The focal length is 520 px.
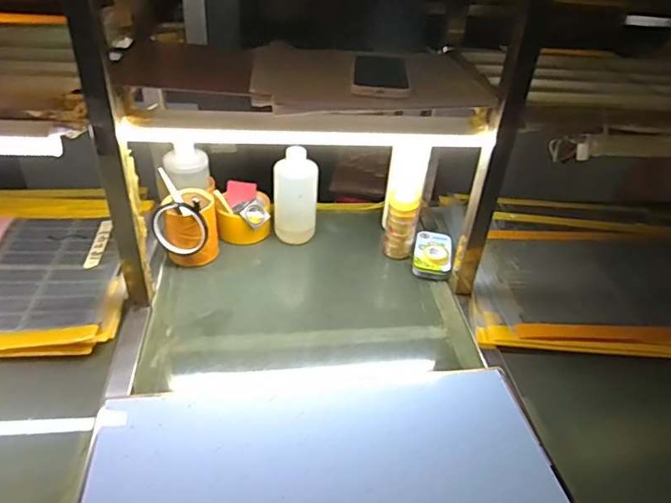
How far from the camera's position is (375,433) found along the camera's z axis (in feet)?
1.964

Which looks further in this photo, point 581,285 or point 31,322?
point 581,285

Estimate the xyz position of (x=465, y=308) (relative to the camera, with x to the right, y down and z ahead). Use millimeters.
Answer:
(211, 93, 842)

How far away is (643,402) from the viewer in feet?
2.583

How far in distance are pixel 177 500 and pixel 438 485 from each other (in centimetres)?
27.6

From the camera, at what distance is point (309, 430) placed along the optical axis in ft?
2.020

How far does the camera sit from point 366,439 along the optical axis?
596 millimetres

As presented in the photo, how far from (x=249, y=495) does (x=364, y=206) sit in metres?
0.604

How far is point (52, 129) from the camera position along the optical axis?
602 millimetres

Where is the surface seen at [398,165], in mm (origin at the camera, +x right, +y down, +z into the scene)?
(106, -147, 883)

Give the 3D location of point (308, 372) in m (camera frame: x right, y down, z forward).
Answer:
(-0.036, 0.161, 0.696)

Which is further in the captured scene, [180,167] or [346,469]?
[180,167]

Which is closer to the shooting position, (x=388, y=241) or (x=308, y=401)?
(x=308, y=401)

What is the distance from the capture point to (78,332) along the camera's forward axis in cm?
69.4

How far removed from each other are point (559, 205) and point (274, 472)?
855 millimetres

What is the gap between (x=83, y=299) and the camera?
758 millimetres

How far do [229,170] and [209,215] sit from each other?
0.088 meters

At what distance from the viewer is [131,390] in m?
0.657

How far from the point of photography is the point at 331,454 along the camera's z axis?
0.591 m

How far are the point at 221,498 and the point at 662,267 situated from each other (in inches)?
34.67

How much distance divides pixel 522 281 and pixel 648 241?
30.8 centimetres

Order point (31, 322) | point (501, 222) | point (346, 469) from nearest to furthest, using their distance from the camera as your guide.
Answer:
point (346, 469), point (31, 322), point (501, 222)

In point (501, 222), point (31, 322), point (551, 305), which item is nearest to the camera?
point (31, 322)
